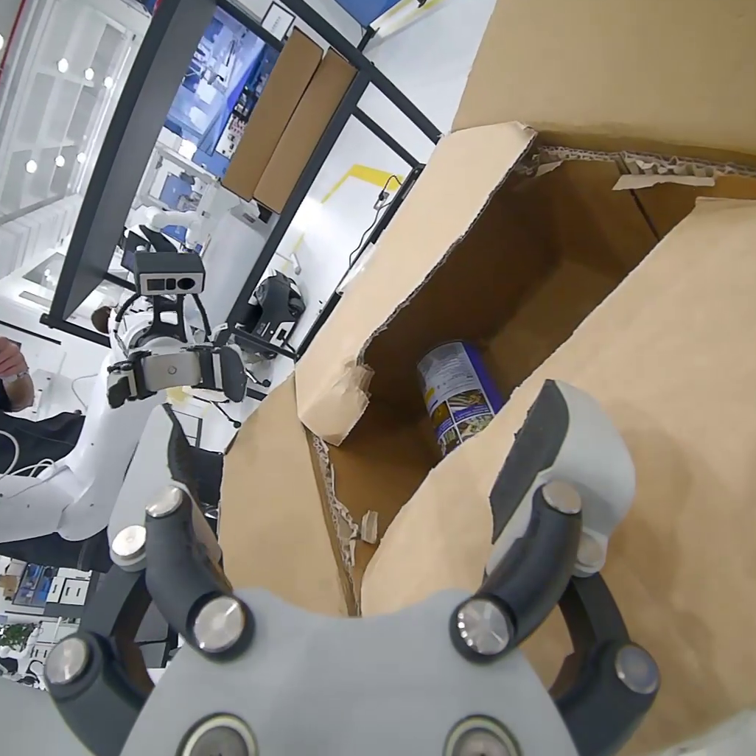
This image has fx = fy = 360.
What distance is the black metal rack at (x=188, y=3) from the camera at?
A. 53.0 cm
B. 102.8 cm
A
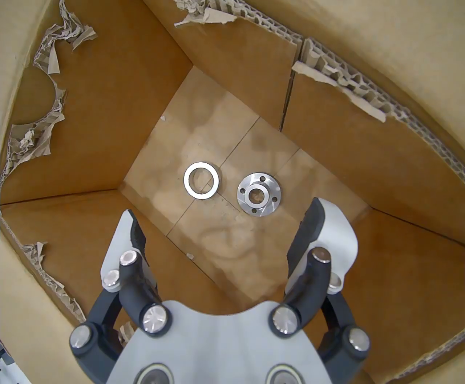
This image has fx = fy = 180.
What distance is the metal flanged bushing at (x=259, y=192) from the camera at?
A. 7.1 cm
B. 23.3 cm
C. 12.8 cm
B
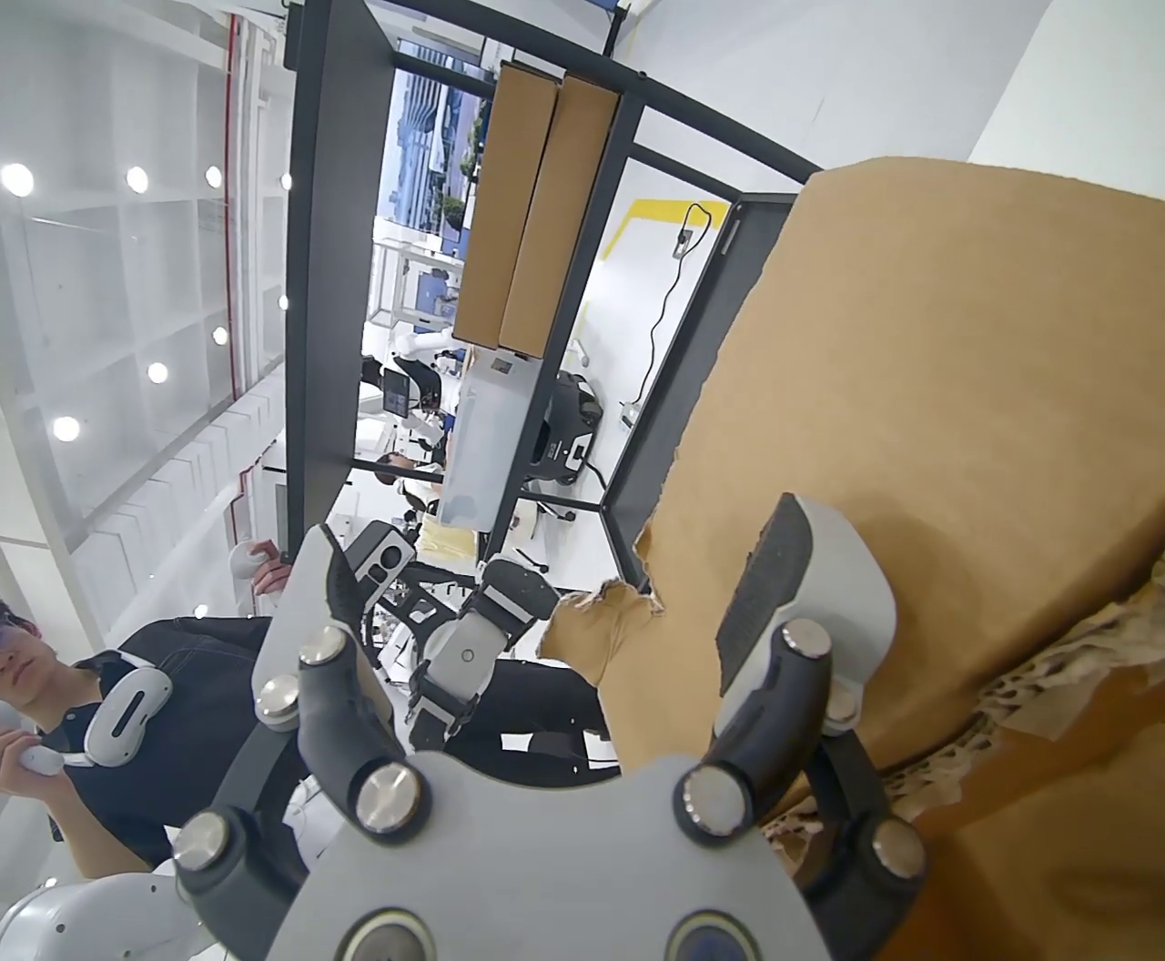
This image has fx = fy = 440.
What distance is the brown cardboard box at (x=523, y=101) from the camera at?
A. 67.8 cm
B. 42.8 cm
B
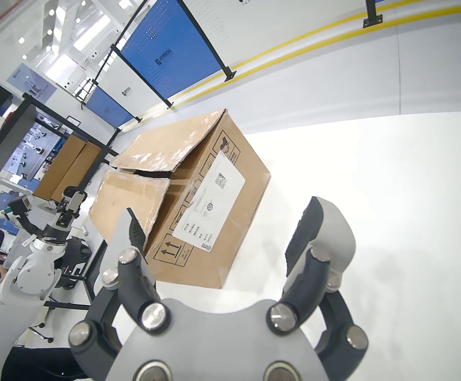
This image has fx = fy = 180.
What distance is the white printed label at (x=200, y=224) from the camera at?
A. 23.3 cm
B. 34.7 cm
A
